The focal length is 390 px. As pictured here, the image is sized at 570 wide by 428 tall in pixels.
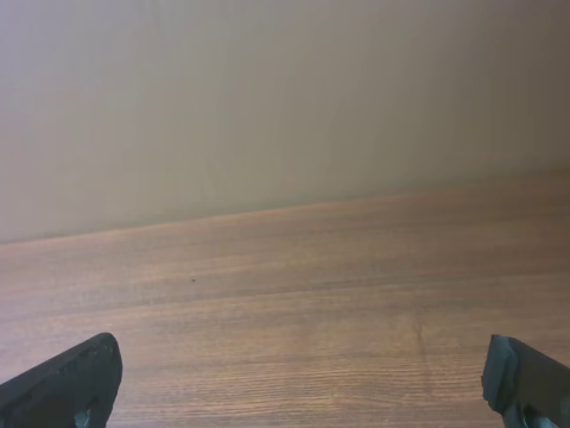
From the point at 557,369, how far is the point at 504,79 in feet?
1.838

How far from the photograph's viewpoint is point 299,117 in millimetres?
574

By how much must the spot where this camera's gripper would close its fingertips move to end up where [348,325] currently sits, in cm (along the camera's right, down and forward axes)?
(5.5, 7.1, 26.7)

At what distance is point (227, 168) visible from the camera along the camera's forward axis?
624mm

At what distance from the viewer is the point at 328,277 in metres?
0.437

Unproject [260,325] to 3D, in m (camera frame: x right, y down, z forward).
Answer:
(-0.024, 0.111, 0.388)

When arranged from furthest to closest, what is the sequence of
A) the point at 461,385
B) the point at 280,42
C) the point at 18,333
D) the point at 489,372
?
the point at 280,42 → the point at 18,333 → the point at 461,385 → the point at 489,372

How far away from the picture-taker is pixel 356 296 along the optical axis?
39.7 centimetres

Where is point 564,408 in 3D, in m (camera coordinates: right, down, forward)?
(0.050, 0.035, 0.065)

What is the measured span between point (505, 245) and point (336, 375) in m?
0.253

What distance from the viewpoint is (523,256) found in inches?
15.66

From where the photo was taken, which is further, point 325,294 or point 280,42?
point 280,42

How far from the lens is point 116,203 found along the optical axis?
67.5cm

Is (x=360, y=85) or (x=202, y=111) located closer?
(x=360, y=85)

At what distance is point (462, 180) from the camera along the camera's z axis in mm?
590

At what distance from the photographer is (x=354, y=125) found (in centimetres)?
57.1

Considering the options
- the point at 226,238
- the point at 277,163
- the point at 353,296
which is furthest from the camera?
the point at 277,163

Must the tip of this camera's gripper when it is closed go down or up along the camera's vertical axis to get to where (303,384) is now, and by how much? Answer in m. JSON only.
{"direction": "down", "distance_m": 0.104}

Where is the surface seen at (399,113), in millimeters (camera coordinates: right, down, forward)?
(169, -148, 556)

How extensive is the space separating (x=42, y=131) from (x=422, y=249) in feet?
1.966

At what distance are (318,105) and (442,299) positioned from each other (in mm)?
329

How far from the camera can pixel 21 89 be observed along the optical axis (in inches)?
23.55

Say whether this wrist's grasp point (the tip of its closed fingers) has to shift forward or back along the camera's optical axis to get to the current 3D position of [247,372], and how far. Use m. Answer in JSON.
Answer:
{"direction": "forward", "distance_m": 0.243}

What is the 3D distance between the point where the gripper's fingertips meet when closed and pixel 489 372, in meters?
0.045

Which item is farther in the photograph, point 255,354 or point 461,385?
point 255,354

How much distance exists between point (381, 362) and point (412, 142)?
0.365 metres

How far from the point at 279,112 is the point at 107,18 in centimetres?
26.5
